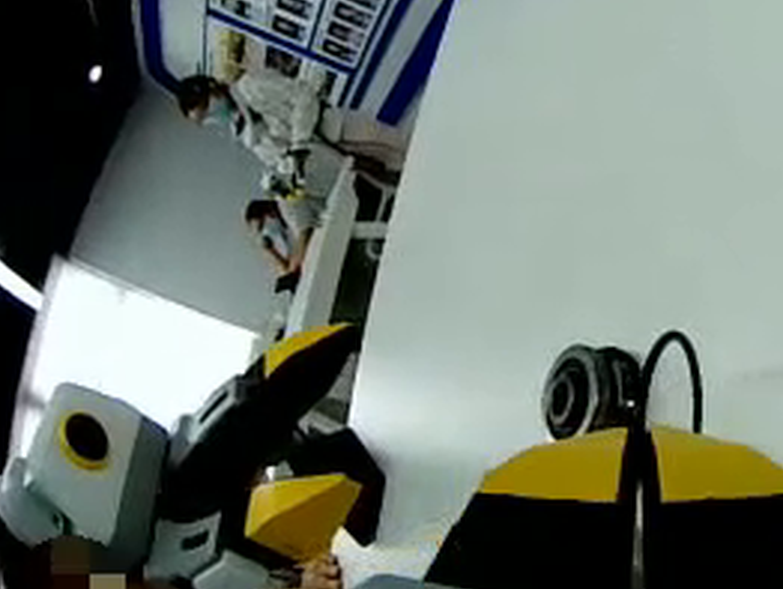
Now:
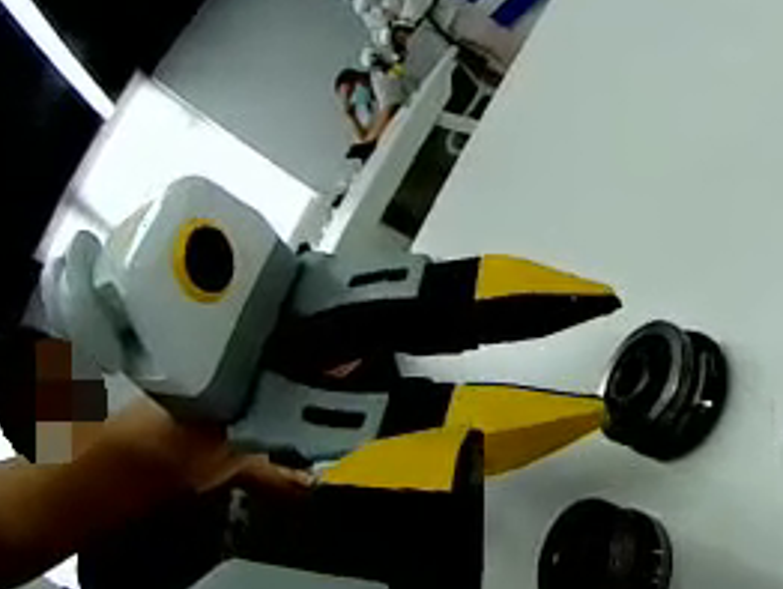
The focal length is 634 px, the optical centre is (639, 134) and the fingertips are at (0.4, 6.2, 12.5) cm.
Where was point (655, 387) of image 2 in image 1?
[581, 402]
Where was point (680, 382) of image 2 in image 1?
[600, 393]
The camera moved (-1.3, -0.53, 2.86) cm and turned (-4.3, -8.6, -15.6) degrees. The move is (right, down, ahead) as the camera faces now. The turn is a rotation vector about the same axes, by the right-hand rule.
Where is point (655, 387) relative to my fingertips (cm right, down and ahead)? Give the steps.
Same point in image 1: (581, 402)
Lens distortion: noticeable, but triangulation still works here
With the camera's turn undone = (581, 402) rotated by (4.3, 8.6, 15.6) degrees = (614, 334)
Parallax in y = 334 - 387 = -53 px
Pixels from centre = 334 - 134 = 200 px
Depth = (focal length × move down - pixels from centre × move ahead) / parallax = (634 × (-0.53) - 200 × 2.86) / (-53) = (-336.02 - 572) / (-53) = -908.02 / (-53) = 17.1 cm
Right of the camera ≈ 0.5 cm
Down from the camera ≈ 7.2 cm
Offset = (right, down, depth) - fingertips = (0.5, 7.2, 17.1) - (0.4, 6.2, 12.5) = (0.1, 1.0, 4.6) cm
Would the fingertips close on that exact spot? no
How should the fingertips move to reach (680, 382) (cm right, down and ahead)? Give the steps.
Same point in image 1: (600, 393)
Lens distortion: noticeable, but triangulation still works here
With the camera's turn undone = (600, 393) rotated by (4.3, 8.6, 15.6) degrees = (634, 332)
Parallax in y = 332 - 382 = -50 px
Pixels from centre = 332 - 134 = 198 px
Depth = (focal length × move down - pixels from centre × move ahead) / parallax = (634 × (-0.53) - 198 × 2.86) / (-50) = (-336.02 - 566.28) / (-50) = -902.3 / (-50) = 18.0 cm
Right of the camera ≈ 1.2 cm
Down from the camera ≈ 7.4 cm
Offset = (right, down, depth) - fingertips = (1.2, 7.4, 18.0) - (0.4, 6.2, 12.5) = (0.8, 1.2, 5.5) cm
Would the fingertips close on that exact spot? no
